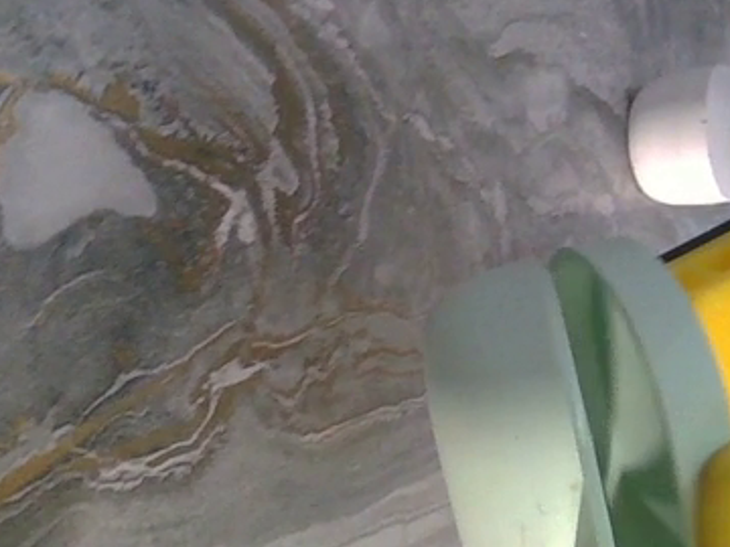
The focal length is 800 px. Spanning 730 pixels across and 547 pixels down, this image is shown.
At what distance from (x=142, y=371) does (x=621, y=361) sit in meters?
0.060

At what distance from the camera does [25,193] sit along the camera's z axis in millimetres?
93

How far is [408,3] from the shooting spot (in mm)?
155

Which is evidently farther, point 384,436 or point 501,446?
point 384,436

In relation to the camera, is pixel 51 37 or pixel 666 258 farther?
pixel 666 258

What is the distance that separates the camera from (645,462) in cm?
9.0

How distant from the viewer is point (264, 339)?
12.2 centimetres

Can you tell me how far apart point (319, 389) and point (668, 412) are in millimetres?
60

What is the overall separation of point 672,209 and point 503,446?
7.96 inches

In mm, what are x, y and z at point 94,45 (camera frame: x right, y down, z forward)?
(-34, -29, 101)

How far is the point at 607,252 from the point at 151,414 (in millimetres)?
62

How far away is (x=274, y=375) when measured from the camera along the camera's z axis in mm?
123

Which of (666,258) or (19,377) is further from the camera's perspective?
(666,258)

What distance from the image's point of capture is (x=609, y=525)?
0.090m

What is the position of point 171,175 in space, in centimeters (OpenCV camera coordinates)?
(-2.6, -1.3, 10.9)

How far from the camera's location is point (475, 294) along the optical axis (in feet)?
0.341

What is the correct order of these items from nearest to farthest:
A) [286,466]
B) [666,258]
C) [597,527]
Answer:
1. [597,527]
2. [286,466]
3. [666,258]

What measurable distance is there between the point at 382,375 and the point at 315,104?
0.049 meters

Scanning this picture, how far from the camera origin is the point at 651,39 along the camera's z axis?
260 millimetres

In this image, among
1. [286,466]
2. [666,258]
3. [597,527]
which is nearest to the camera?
[597,527]

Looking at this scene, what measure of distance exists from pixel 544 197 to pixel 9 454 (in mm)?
142

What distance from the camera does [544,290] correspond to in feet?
0.325

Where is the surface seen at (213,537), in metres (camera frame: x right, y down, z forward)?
(-0.022, 0.038, 0.112)
